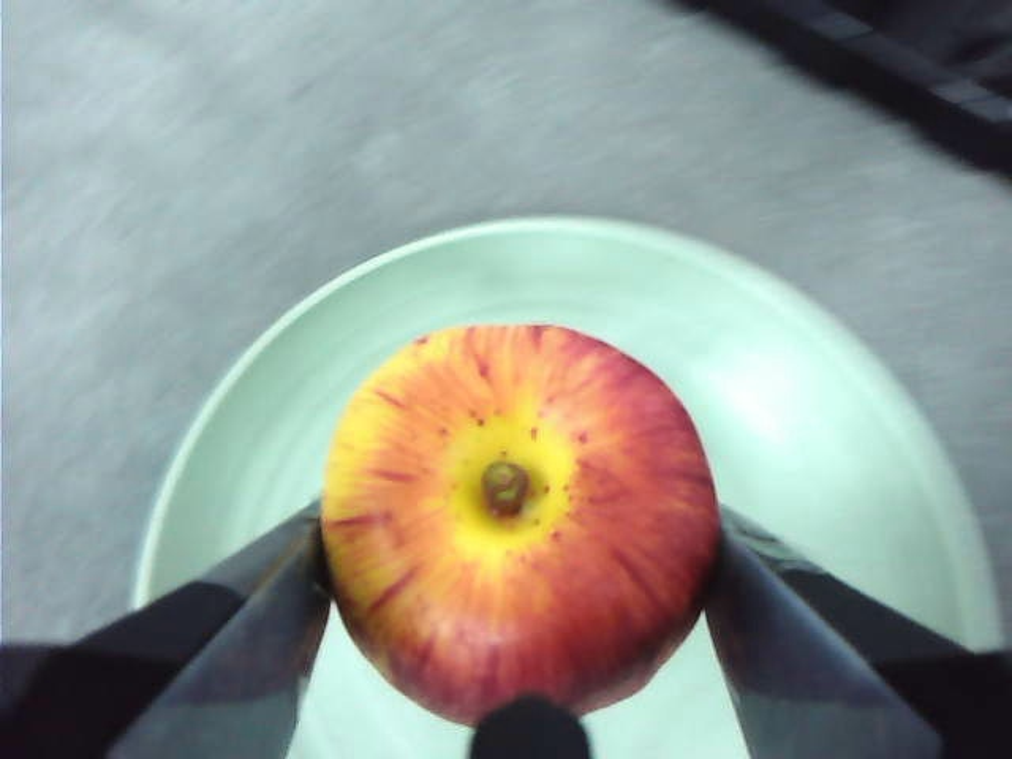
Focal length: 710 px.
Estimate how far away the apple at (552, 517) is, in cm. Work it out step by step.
Real size: about 5.9 cm
Endpoints: (324, 538), (714, 503)
Size in the image = sqrt((714 - 324)^2 + (538 - 503)^2) = 392 px
Distance = focal length * real size / size in the image = 710 * 5.9 / 392 = 10.7 cm
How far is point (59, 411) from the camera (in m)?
0.214
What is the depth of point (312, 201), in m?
0.241
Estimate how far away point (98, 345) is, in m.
0.223
